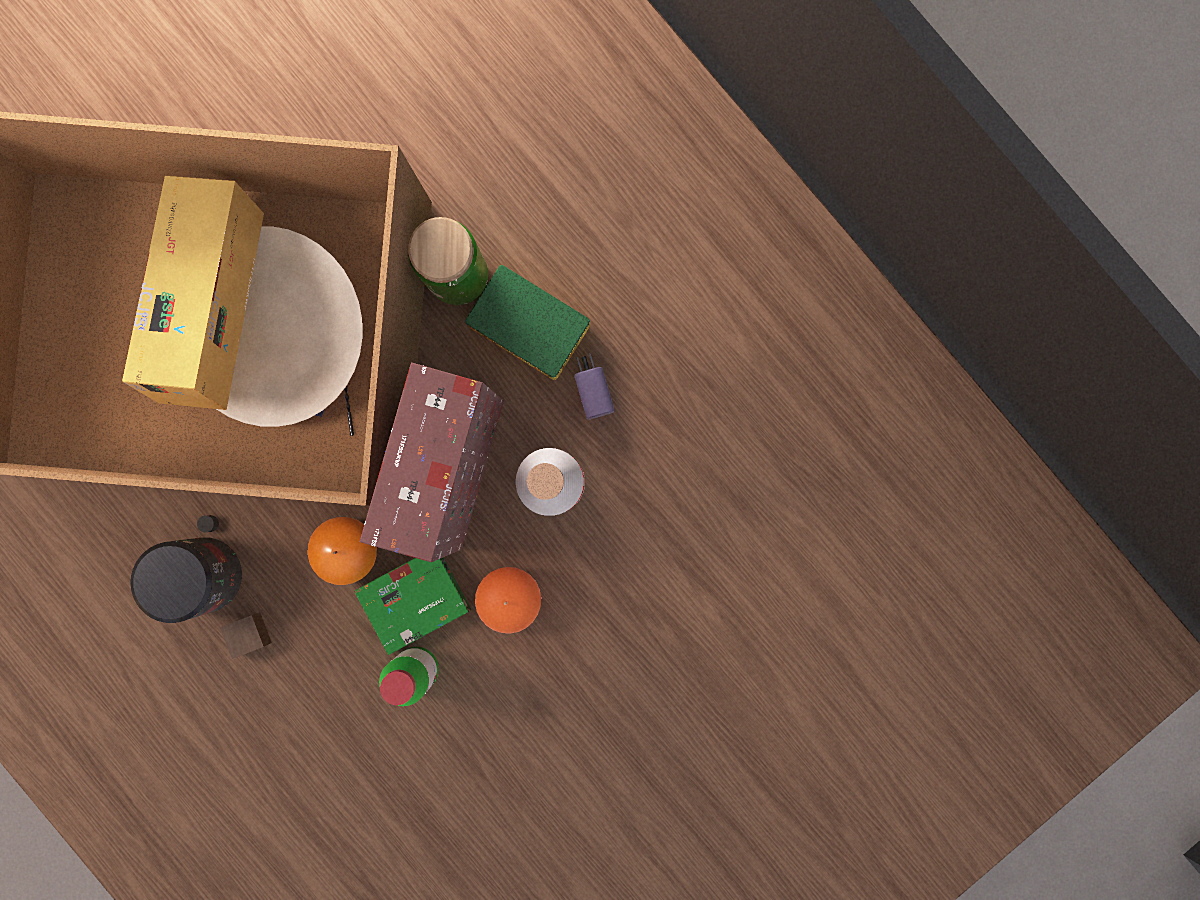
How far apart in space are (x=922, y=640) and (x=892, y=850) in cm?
20.8

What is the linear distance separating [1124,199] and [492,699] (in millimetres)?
1237

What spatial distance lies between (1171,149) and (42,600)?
163.1 cm

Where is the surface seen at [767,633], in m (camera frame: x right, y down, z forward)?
(0.165, 0.181, 1.315)

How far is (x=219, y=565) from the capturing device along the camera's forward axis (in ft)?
4.080

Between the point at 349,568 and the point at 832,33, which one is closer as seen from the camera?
the point at 832,33

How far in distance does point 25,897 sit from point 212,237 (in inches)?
47.64

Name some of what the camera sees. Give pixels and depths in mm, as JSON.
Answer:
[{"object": "bottle", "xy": [408, 676], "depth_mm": 1189}, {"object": "cap", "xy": [207, 523], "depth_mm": 1300}]

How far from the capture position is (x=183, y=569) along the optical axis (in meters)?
1.207

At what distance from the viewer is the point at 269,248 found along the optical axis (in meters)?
1.272

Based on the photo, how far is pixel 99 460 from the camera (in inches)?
51.86

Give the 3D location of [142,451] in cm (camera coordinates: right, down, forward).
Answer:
(-45.2, 0.1, 131.8)

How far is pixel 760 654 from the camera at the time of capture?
1314 millimetres

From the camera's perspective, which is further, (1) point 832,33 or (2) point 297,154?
(2) point 297,154

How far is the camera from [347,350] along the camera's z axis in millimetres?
1271

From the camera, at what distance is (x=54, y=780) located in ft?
4.303

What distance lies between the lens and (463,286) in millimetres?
1226

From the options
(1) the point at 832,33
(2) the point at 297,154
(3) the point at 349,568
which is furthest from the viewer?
(3) the point at 349,568
